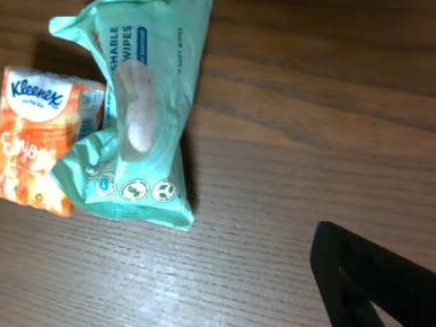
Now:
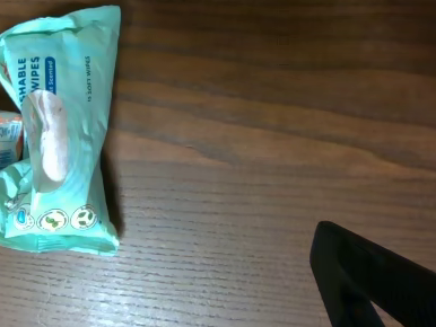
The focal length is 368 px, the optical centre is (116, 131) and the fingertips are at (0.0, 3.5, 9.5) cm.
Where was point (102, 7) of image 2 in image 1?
out of view
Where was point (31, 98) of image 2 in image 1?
[122, 67]
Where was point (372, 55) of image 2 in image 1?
out of view
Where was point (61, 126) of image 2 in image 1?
[149, 98]
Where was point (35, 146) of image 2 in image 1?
[122, 116]
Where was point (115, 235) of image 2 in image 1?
[190, 210]
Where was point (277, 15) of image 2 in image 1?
out of view
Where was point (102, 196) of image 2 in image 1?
[181, 171]
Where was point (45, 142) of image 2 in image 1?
[132, 113]
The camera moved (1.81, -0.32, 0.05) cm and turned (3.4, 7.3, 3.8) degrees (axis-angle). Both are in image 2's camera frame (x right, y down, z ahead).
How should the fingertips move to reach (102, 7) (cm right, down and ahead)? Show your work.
In image 1: out of view, so can't triangulate
Depth ≈ 18.3 cm
Right of the camera = (x − centre x) × depth / focal length = (102 − 116) × 18.3 / 368 = -0.7 cm
Down from the camera = (y − centre y) × depth / focal length = (7 − 131) × 18.3 / 368 = -6.2 cm
Offset = (right, down, depth) − fingertips = (-0.7, -6.2, 18.3) − (0.0, 3.5, 9.5) = (-0.7, -9.7, 8.8) cm
Would closing now pinch that exact spot? no
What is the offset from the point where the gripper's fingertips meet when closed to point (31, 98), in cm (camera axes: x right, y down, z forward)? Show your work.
In image 1: (122, 67)
Lens distortion: small
Corrected for the turn = (122, 67) rotated by (-3.4, -7.3, -3.8) degrees = (72, 90)
Parallax in x = 72 − 31 = 41 px
Pixels from centre = 72 − 116 = -44 px
Depth = (focal length × move right − pixels from centre × move ahead) / parallax = (368 × 1.81 − (-44) × 0.05) / 41 = (666.08 − (-2.2)) / 41 = 668.28 / 41 = 16.3 cm
Right of the camera = (x − centre x) × depth / focal length = (31 − 116) × 16.3 / 368 = -3.8 cm
Down from the camera = (y − centre y) × depth / focal length = (98 − 131) × 16.3 / 368 = -1.5 cm
Offset = (right, down, depth) − fingertips = (-3.8, -1.5, 16.3) − (0.0, 3.5, 9.5) = (-3.8, -5.0, 6.8) cm
Would closing now pinch that exact spot? no
